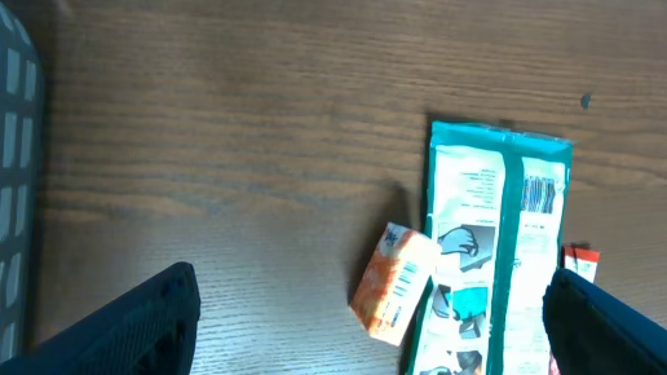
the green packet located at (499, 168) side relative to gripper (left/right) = right
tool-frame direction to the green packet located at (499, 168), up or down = down
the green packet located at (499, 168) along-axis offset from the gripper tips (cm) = 22.8
